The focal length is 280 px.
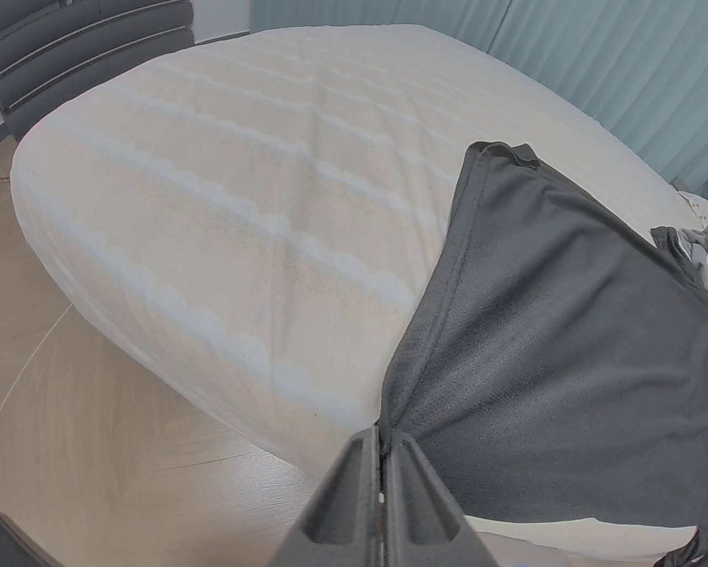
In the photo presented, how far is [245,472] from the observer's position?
0.423m

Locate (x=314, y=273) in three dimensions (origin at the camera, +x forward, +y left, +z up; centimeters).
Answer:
(16.7, 2.4, 0.6)

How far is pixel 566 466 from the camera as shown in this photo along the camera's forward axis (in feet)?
0.367

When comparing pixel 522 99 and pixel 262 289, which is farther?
pixel 522 99

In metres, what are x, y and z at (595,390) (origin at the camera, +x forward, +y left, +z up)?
(0.137, -0.160, -0.071)

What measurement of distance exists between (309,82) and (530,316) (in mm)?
362

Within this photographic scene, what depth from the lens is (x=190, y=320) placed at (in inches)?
5.75

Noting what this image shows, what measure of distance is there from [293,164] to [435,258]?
0.439 ft

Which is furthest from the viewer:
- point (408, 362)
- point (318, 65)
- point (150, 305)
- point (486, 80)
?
point (486, 80)

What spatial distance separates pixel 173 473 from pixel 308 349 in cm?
49.4

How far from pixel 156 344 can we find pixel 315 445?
117mm

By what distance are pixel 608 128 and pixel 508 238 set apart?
66.05 inches

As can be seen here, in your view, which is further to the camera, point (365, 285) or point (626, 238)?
point (626, 238)

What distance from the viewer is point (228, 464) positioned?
424 mm

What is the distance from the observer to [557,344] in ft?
0.494

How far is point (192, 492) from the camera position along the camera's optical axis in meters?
0.382

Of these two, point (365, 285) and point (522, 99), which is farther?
point (522, 99)

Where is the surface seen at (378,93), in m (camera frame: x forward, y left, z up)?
(0.327, -0.028, 0.253)

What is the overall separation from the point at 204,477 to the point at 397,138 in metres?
0.599

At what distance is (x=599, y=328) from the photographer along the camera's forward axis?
16.6 centimetres

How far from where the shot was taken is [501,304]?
6.28 inches

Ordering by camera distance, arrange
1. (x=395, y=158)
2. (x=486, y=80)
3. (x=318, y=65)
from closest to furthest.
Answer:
(x=395, y=158)
(x=318, y=65)
(x=486, y=80)

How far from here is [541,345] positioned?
148 millimetres
